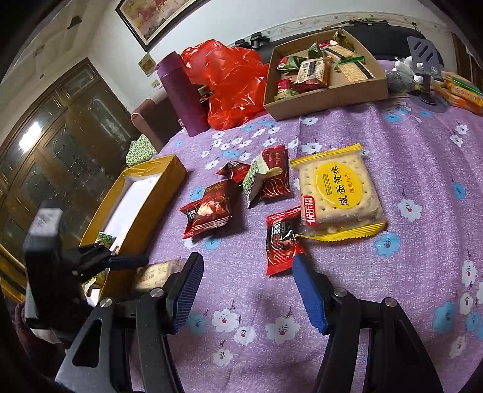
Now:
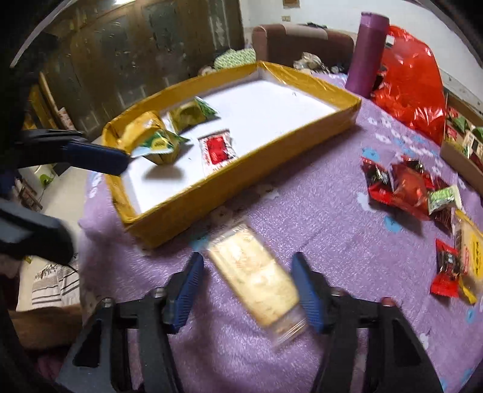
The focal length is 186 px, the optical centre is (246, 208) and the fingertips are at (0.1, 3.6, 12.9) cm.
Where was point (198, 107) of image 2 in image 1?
[101, 240]
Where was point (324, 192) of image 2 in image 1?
[164, 255]
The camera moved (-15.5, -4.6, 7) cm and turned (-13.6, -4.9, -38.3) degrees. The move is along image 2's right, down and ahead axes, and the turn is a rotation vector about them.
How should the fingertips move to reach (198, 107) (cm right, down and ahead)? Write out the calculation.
Match in image 1: (101, 240)
Lens distortion: too large to triangulate
Estimated depth ≈ 21.9 cm
Right of the camera ≈ -6.5 cm
Down from the camera ≈ -13.6 cm
Offset = (right, down, depth) − fingertips = (-6.5, -13.6, 21.9) − (0.1, 3.6, 12.9) = (-6.6, -17.2, 9.0) cm
Would the fingertips close on that exact spot? no
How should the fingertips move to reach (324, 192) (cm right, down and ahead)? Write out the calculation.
Match in image 1: (164, 255)
Lens distortion: too large to triangulate
Estimated depth ≈ 15.8 cm
Right of the camera ≈ 7.1 cm
Down from the camera ≈ -1.4 cm
Offset = (right, down, depth) − fingertips = (7.1, -1.4, 15.8) − (0.1, 3.6, 12.9) = (7.0, -5.0, 2.9) cm
Would the fingertips close on that exact spot? no
